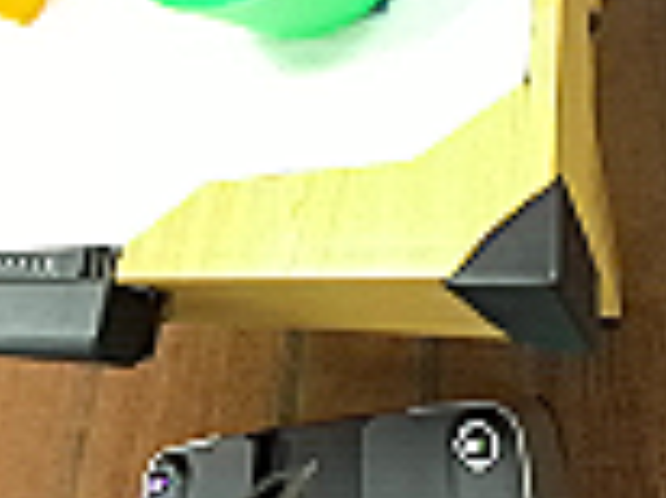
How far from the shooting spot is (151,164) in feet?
1.359

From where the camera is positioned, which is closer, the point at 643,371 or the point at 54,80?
the point at 54,80

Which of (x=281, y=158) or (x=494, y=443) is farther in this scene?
(x=494, y=443)

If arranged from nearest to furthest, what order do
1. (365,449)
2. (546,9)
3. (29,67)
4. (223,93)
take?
(546,9) → (223,93) → (29,67) → (365,449)

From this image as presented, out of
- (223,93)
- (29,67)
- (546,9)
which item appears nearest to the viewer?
(546,9)

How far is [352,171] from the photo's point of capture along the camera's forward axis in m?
0.311

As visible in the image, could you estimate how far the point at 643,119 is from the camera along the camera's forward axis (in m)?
1.000

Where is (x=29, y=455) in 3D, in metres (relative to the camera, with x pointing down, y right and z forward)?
(0.512, -0.741, 1.549)

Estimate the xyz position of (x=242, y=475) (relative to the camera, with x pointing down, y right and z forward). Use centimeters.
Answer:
(32.9, -12.8, 87.3)

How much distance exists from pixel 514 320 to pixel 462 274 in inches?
1.78

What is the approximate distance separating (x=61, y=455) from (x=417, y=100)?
1.479m

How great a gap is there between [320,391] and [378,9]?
35.79 inches

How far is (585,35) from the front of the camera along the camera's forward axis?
1.160 feet

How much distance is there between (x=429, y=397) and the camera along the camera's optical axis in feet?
3.381

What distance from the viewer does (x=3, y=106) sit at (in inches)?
21.69

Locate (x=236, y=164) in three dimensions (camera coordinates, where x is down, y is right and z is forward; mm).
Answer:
(-52, -58, 370)

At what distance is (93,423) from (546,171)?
1.451 metres

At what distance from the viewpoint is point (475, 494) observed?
0.676m

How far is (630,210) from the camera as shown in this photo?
0.955 metres

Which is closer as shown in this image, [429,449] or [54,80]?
[54,80]

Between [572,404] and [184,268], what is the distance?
755 millimetres

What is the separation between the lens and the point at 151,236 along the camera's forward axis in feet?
1.264

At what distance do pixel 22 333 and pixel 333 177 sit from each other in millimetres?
252
